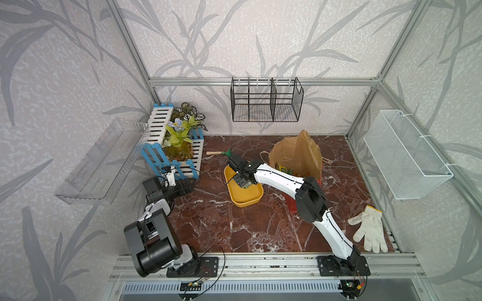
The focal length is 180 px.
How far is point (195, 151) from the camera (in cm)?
113.2
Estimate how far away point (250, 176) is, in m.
0.696
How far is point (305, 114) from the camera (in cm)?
116.5
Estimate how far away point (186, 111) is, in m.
0.968
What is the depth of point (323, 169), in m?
1.063
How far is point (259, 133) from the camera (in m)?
1.271
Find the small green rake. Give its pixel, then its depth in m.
(229, 153), 1.161 m
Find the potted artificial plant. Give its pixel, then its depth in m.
(179, 145), 0.923 m
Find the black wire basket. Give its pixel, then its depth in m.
(251, 99), 1.075 m
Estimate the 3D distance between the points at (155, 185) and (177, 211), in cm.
26.8
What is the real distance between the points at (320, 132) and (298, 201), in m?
0.829
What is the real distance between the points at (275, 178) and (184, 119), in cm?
56.9
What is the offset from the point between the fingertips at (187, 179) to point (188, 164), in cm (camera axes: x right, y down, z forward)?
0.0, -7.2, 2.1
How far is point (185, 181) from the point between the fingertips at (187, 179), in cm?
9.3
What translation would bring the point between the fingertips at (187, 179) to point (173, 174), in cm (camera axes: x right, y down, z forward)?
-3.0, -3.5, -9.0
